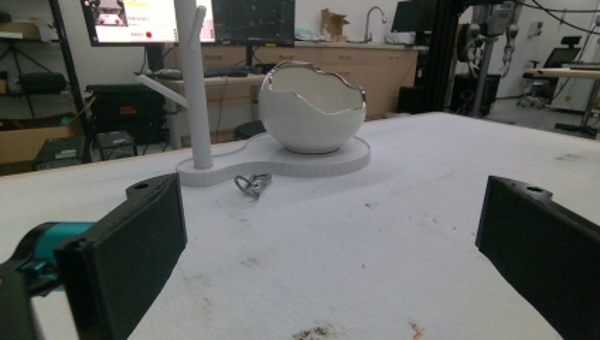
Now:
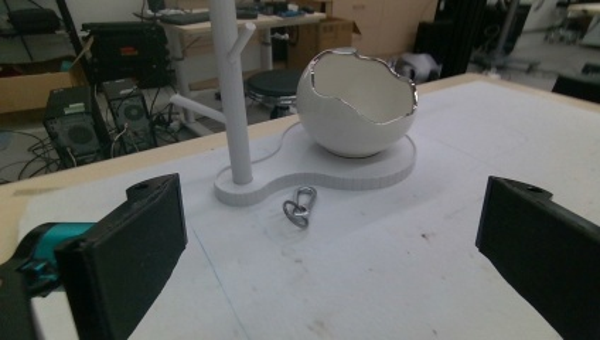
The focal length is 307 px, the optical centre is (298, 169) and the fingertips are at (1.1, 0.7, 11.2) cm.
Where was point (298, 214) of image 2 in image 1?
[250, 189]
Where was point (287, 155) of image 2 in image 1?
[250, 151]
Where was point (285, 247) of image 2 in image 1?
[232, 211]
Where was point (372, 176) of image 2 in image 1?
[325, 163]
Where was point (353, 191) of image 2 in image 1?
[307, 178]
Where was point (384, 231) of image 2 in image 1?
[330, 202]
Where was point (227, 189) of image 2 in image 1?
[186, 170]
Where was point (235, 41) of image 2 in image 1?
[193, 23]
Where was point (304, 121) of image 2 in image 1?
[268, 125]
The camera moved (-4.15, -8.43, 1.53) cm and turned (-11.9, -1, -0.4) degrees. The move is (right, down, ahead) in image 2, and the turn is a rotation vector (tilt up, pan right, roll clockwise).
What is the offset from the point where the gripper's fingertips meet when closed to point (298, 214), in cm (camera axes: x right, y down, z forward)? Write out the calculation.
Match in image 1: (250, 189)
Lens distortion: small
Corrected for the turn = (250, 189) rotated by (11.9, 1, 0.4) degrees = (255, 125)
Shift in y = 125 - 214 = -89 px
Pixels from centre = 125 - 169 = -44 px
Depth = (focal length × move down - pixels from centre × move ahead) / shift = (307 × (-8.43) - (-44) × 1.53) / (-89) = (-2588.01 - (-67.32)) / (-89) = -2520.69 / (-89) = 28.3 cm
Right of the camera = (x - centre x) × depth / focal length = (298 - 298) × 28.3 / 307 = 0.0 cm
Down from the camera = (y - centre y) × depth / focal length = (214 - 169) × 28.3 / 307 = 4.1 cm
From the fingertips = (right, down, depth) - fingertips = (0.0, 4.1, 28.3) - (1.1, 0.7, 11.2) = (-1.1, 3.4, 17.1) cm
Is that point where the fingertips would close? no
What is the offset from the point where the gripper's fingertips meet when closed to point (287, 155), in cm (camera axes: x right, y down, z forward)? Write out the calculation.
Match in image 1: (250, 151)
Lens distortion: small
Corrected for the turn = (250, 151) rotated by (11.9, 1, 0.4) degrees = (254, 85)
Shift in y = 85 - 155 = -70 px
Pixels from centre = 85 - 169 = -84 px
Depth = (focal length × move down - pixels from centre × move ahead) / shift = (307 × (-8.43) - (-84) × 1.53) / (-70) = (-2588.01 - (-128.52)) / (-70) = -2459.49 / (-70) = 35.1 cm
Right of the camera = (x - centre x) × depth / focal length = (287 - 298) × 35.1 / 307 = -1.3 cm
Down from the camera = (y - centre y) × depth / focal length = (155 - 169) × 35.1 / 307 = -1.6 cm
From the fingertips = (right, down, depth) - fingertips = (-1.3, -1.6, 35.1) - (1.1, 0.7, 11.2) = (-2.4, -2.3, 23.9) cm
Is that point where the fingertips would close? no
